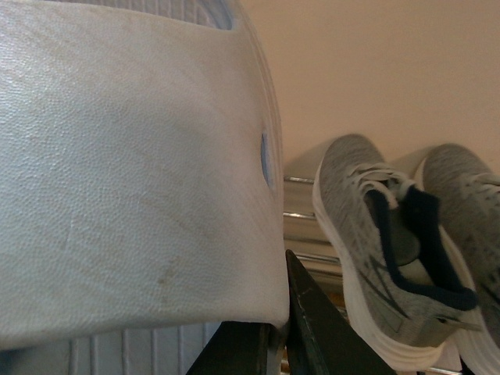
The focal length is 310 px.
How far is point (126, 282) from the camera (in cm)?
5.5
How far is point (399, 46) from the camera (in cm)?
30.6
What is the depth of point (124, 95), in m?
0.061
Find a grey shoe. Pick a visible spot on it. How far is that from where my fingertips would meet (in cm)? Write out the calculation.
Where the fingertips would meet: at (274, 261), depth ≈ 10.0 cm
Grey shoe: at (407, 298), depth ≈ 22.5 cm
Forward = object depth - fingertip depth = 22.5 - 10.0 = 12.5 cm
Right of the fingertips ≈ 10.7 cm
Down from the fingertips ≈ 5.6 cm
Total distance = √(forward² + right² + down²) = √(12.5² + 10.7² + 5.6²) = 17.4 cm
